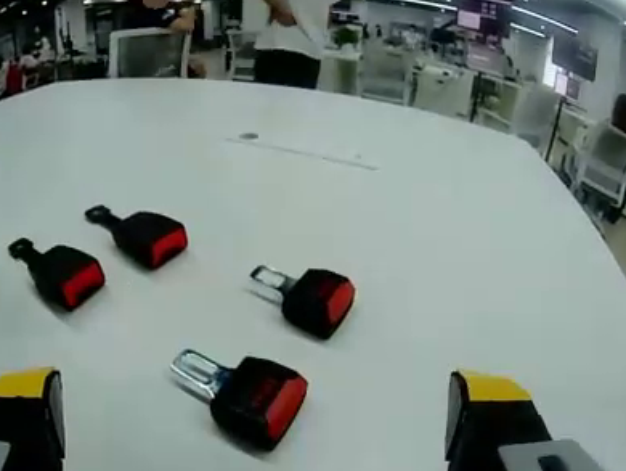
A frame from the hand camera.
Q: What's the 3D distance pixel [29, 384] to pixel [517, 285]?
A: Around 16.7 inches, point to point.
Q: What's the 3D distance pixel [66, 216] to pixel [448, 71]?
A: Around 154.0 inches, point to point.
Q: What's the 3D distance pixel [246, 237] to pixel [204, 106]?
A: Around 26.9 inches, point to point.
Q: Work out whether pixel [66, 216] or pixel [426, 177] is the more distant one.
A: Pixel [426, 177] sits farther back.
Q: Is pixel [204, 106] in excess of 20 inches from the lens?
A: Yes.
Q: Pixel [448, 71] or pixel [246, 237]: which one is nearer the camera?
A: Pixel [246, 237] is nearer.
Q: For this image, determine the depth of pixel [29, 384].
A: Somewhere near 2.6 inches.
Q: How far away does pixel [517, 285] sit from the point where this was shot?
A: Estimated at 13.5 inches.
